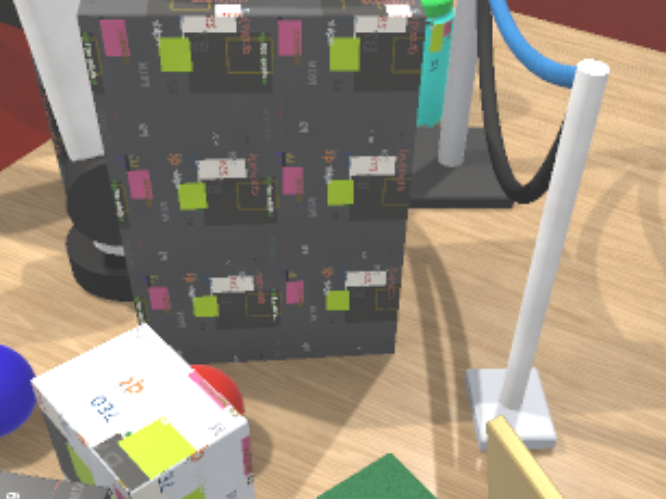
Estimate depth: the spot at <209, 298>. [centimeters] Reply in plain English.
Looks like 62.5 centimetres.
Estimate depth: the spot at <77, 40>. [centimeters] Reply in plain English.
Looks like 60.1 centimetres.
Estimate depth: the spot at <430, 68>. [centimeters] Reply in plain English.
Looks like 89.6 centimetres.
Estimate depth: the spot at <107, 482>. [centimeters] Reply in plain English.
Looks like 41.6 centimetres.
Estimate depth: the spot at <168, 434>. [centimeters] Reply in plain English.
Looks like 41.7 centimetres.
Estimate depth: the spot at <333, 346>. [centimeters] Reply in plain English.
Looks like 66.7 centimetres.
For this image, determine the depth of the spot at <144, 109>. [centimeters] Reply in plain English.
Estimated at 52.9 centimetres.
